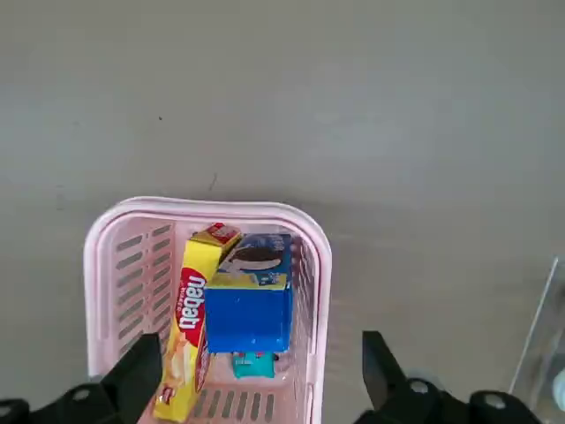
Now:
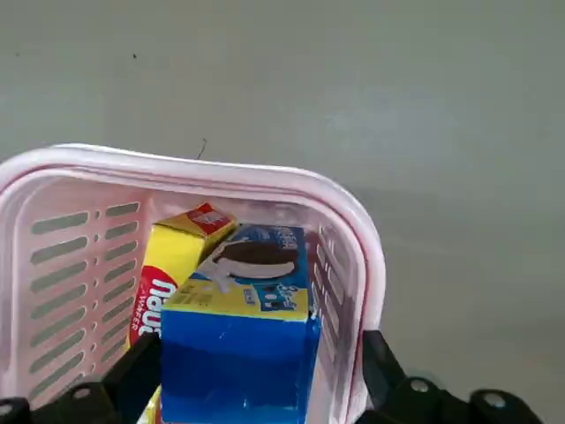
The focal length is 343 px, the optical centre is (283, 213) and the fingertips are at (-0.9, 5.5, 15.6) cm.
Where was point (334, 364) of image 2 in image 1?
[308, 319]
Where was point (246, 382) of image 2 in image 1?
[253, 324]
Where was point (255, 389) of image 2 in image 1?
[257, 328]
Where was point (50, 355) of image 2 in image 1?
[127, 329]
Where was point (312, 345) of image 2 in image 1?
[288, 302]
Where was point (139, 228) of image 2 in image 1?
[171, 242]
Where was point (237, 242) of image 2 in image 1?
[244, 248]
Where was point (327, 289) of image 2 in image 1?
[305, 275]
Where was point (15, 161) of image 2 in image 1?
[110, 212]
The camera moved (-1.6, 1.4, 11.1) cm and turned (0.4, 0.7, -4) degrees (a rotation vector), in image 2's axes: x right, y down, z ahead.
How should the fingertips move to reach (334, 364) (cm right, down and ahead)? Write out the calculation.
In image 1: (308, 319)
Lens distortion: small
Without the rotation = (308, 319) rotated by (-0.4, -0.7, 4) degrees = (296, 323)
Parallax in y = 323 - 364 = -41 px
Pixels from centre = 323 - 213 = 110 px
Depth = (focal length * move down - pixels from centre * move ahead) / parallax = (343 * 1.4 - 110 * 11.1) / (-41) = (480.2 - 1221) / (-41) = -740.8 / (-41) = 18.1 cm
Right of the camera = (x - centre x) * depth / focal length = (334 - 283) * 18.1 / 343 = 2.7 cm
Down from the camera = (y - centre y) * depth / focal length = (364 - 213) * 18.1 / 343 = 8.0 cm
From the fingertips = (right, down, depth) - fingertips = (2.7, 8.0, 18.1) - (-0.9, 5.5, 15.6) = (3.6, 2.5, 2.5) cm
Between the fingers? no
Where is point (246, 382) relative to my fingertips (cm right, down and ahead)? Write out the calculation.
In image 1: (253, 324)
Lens distortion: small
Without the rotation = (253, 324) rotated by (-0.4, -0.7, 4) degrees = (241, 324)
Parallax in y = 324 - 382 = -58 px
Pixels from centre = 324 - 213 = 111 px
Depth = (focal length * move down - pixels from centre * move ahead) / parallax = (343 * 1.4 - 111 * 11.1) / (-58) = (480.2 - 1232.1) / (-58) = -751.9 / (-58) = 13.0 cm
Right of the camera = (x - centre x) * depth / focal length = (246 - 283) * 13.0 / 343 = -1.4 cm
Down from the camera = (y - centre y) * depth / focal length = (382 - 213) * 13.0 / 343 = 6.4 cm
From the fingertips = (right, down, depth) - fingertips = (-1.4, 6.4, 13.0) - (-0.9, 5.5, 15.6) = (-0.5, 0.9, -2.6) cm
Between the fingers? maybe
